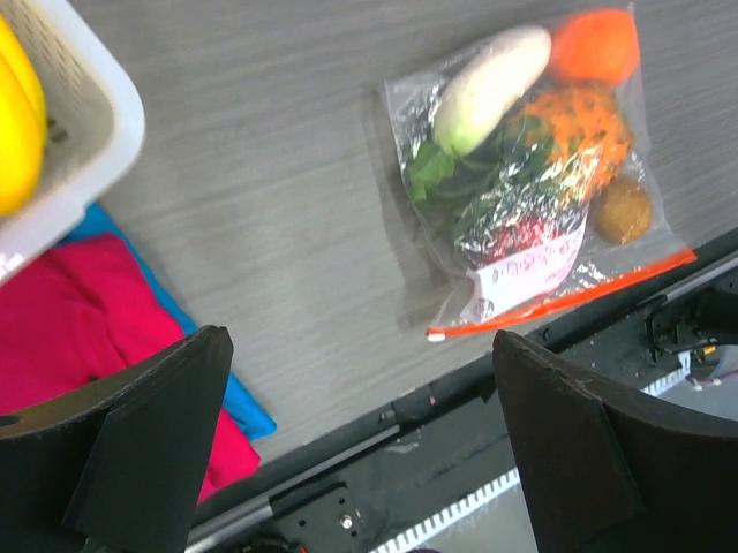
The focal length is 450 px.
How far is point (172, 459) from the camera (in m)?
0.104
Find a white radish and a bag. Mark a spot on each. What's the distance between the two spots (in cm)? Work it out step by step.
White radish: pixel (486, 89), depth ≈ 35.3 cm
Bag: pixel (524, 144), depth ≈ 36.0 cm
Difference in the image plane ≈ 5.2 cm
Depth difference = 36.0 - 35.3 = 0.7 cm
Total distance = sqrt(difference in the image plane^2 + depth difference^2) = sqrt(5.2^2 + 0.7^2) = 5.2 cm
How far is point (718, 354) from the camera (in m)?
0.621
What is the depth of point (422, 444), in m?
0.453
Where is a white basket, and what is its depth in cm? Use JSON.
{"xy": [93, 103], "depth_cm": 23.5}
